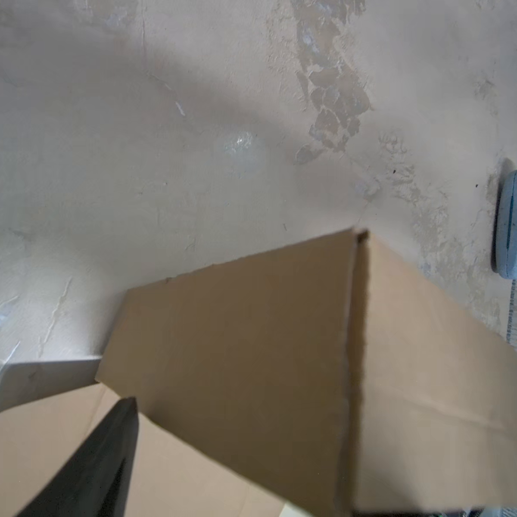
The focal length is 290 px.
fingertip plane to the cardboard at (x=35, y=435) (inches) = 1.6
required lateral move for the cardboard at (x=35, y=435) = left
